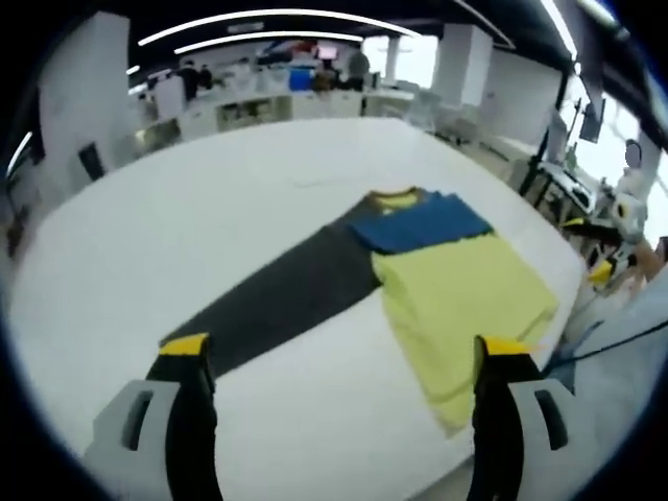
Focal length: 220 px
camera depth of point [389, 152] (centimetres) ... 68.2
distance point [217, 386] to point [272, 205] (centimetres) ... 34.2
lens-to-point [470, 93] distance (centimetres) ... 291.6
